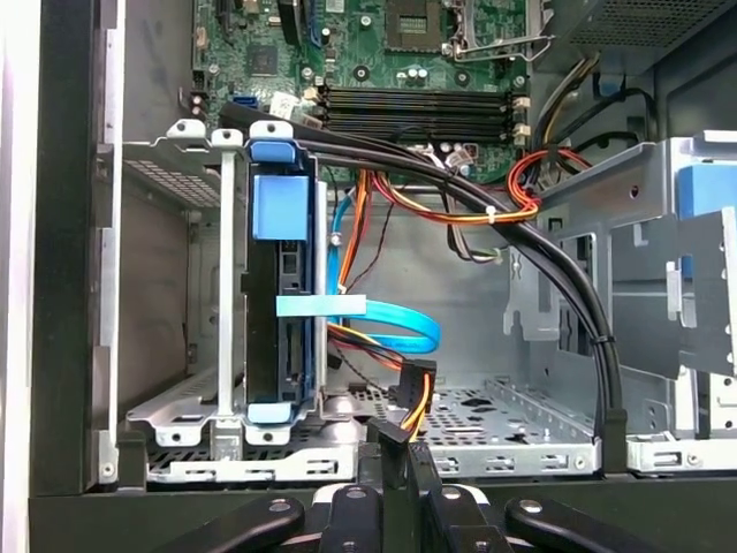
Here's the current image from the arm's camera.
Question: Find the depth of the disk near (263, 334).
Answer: 0.187m

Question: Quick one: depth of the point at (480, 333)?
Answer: 0.350m

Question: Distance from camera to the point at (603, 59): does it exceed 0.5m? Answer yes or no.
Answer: no

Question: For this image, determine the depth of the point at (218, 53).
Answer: 0.324m

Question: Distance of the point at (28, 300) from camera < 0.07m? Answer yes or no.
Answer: no

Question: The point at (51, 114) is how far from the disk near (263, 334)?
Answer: 0.112m

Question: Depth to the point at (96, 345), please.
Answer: 0.167m

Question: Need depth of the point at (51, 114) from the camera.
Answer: 0.164m

